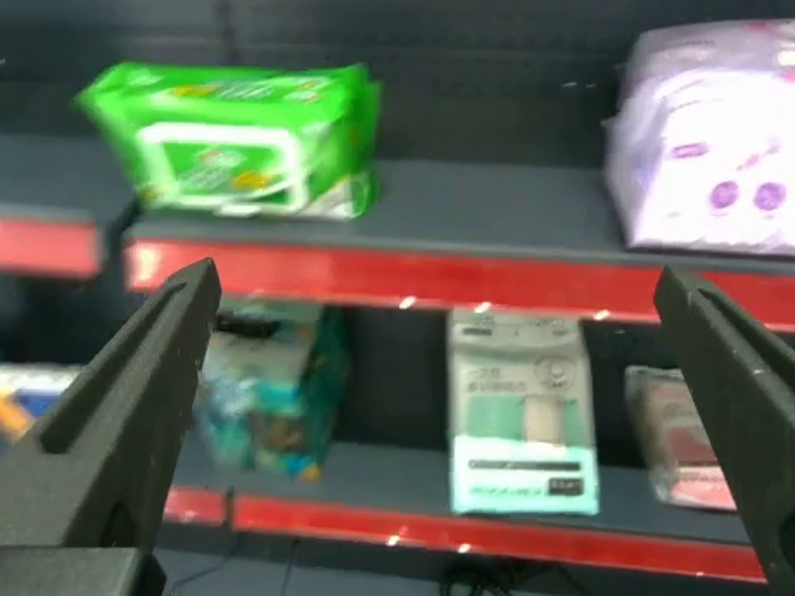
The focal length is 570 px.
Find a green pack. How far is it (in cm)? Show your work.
Position in the image: (230, 135)
Edges: (227, 215), (228, 69)
Size in pixels = sqrt((228 - 227)^2 + (215 - 69)^2) = 146 px
Physical size ≈ 11.0 cm
Depth = focal length * physical size / size in pixels = 570 * 11.0 / 146 = 42.9 cm
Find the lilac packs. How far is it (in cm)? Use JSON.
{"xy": [782, 144], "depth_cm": 36.6}
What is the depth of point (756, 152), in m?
0.369
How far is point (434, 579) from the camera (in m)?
0.948
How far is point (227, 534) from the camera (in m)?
1.001
